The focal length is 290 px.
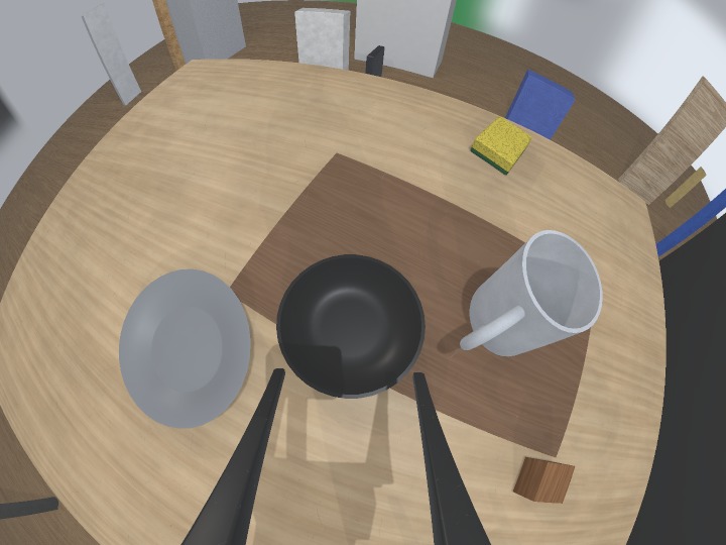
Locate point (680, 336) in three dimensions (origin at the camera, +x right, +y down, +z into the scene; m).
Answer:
(0.645, 0.130, 0.324)

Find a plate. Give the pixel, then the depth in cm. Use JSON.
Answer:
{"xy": [185, 348], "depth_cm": 22.0}

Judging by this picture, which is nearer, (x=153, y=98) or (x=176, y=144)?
(x=176, y=144)

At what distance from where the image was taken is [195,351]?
219 millimetres

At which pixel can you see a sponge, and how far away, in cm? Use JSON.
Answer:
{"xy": [501, 144], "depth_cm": 31.9}

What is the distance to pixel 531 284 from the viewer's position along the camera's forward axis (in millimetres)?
246

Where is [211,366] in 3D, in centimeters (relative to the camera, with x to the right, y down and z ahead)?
(-12.9, 8.0, 21.6)

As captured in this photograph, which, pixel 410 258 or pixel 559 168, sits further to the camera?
pixel 559 168

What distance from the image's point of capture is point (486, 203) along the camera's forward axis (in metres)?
0.31

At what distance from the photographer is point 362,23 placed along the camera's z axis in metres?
1.75

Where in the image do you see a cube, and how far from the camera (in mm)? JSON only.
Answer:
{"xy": [543, 480], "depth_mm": 159}

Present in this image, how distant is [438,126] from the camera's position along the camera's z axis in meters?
0.36

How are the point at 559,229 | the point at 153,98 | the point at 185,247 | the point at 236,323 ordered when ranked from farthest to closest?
the point at 153,98 > the point at 559,229 > the point at 185,247 > the point at 236,323

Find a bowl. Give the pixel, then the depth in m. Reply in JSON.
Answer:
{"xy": [350, 326], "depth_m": 0.238}

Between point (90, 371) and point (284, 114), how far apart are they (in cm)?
40.5

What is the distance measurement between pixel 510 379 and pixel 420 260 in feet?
0.46

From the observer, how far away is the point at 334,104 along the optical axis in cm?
36.7

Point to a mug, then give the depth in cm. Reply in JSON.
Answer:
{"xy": [552, 286], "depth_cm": 22.3}

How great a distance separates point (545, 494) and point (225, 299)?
317 millimetres

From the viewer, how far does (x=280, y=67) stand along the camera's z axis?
1.373ft

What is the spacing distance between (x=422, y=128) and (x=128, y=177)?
1.388 feet

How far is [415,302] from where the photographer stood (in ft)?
0.75
